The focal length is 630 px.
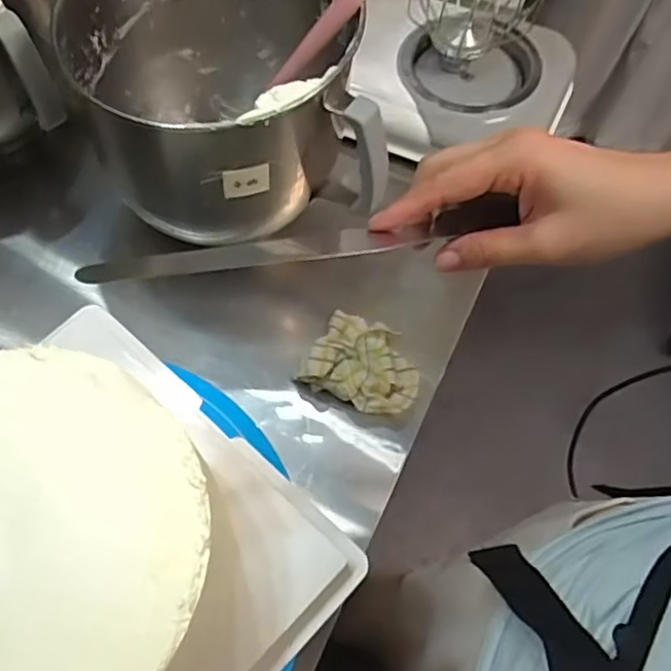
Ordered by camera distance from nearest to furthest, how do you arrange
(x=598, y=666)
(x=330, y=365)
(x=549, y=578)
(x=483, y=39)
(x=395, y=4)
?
1. (x=598, y=666)
2. (x=549, y=578)
3. (x=330, y=365)
4. (x=483, y=39)
5. (x=395, y=4)

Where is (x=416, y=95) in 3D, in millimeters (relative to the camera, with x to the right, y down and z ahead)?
(76, -240, 685)

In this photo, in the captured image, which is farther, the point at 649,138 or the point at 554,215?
the point at 649,138

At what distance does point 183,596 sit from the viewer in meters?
0.272

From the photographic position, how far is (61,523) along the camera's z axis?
11.07 inches

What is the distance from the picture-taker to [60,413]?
1.009 ft

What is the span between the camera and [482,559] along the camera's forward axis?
0.425 meters

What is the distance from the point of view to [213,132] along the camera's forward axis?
16.99 inches

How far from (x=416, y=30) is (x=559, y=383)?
3.170 ft

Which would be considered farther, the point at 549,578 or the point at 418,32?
the point at 418,32

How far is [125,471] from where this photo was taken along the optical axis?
0.297 metres

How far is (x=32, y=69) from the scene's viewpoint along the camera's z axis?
522mm

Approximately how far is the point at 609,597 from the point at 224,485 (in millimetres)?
221

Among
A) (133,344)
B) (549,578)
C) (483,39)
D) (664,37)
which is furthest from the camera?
(664,37)

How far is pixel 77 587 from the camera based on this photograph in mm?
271

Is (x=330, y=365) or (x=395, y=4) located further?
(x=395, y=4)

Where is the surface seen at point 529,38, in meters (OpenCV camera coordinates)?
(0.187, -0.294, 0.702)

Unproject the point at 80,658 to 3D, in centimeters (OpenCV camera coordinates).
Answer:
(-11.3, 14.4, 25.8)

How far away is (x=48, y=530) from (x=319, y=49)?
418mm

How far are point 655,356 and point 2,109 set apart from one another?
1362mm

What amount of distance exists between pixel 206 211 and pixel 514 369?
3.533 ft

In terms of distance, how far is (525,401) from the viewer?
4.666ft

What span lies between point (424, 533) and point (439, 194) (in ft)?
3.730
